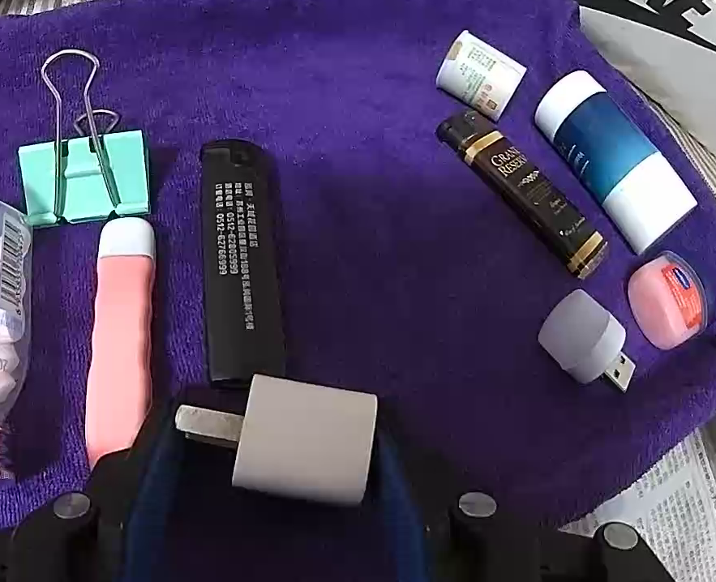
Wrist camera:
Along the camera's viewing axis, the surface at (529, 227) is 17.9 cm out.
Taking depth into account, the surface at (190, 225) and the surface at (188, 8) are 9.2 cm apart.
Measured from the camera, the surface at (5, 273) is 10.8 cm away.
